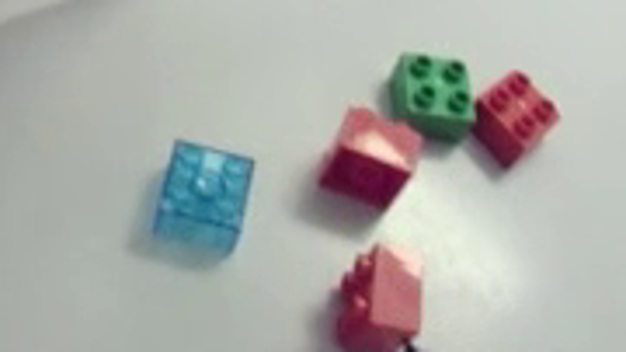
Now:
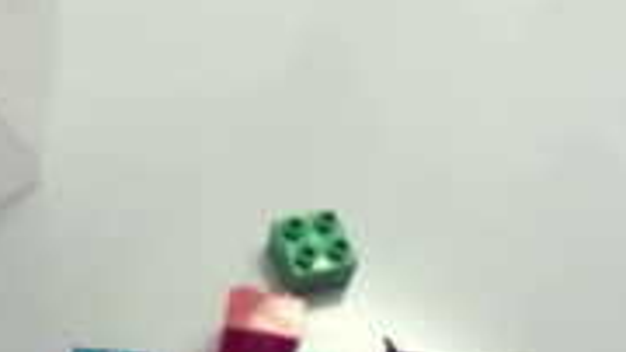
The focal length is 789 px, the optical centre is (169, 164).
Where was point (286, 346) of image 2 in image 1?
[395, 180]
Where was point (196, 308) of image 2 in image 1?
[308, 124]
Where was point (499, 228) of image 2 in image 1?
[611, 117]
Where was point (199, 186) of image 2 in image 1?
[323, 7]
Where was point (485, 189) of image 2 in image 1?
[603, 76]
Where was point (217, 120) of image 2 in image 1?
out of view
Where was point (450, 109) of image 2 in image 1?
out of view
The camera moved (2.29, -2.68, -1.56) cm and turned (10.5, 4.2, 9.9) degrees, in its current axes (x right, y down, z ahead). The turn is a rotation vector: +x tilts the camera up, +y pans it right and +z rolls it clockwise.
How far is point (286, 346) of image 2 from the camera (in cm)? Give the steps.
Same point in image 1: (395, 180)
Lens distortion: too large to triangulate
Estimated depth: about 31.2 cm
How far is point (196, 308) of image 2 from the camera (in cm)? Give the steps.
Same point in image 1: (308, 124)
Lens distortion: small
Corrected for the turn = (308, 124) rotated by (-10.5, -4.2, -9.9) degrees = (253, 250)
Disparity in y = 250 - 308 = -58 px
Pixels from centre = 250 - 164 = 86 px
Depth = (focal length * move down - pixels from centre * move ahead) / disparity = (789 * (-2.68) - 86 * (-1.56)) / (-58) = (-2114.52 - (-134.16)) / (-58) = -1980.36 / (-58) = 34.1 cm
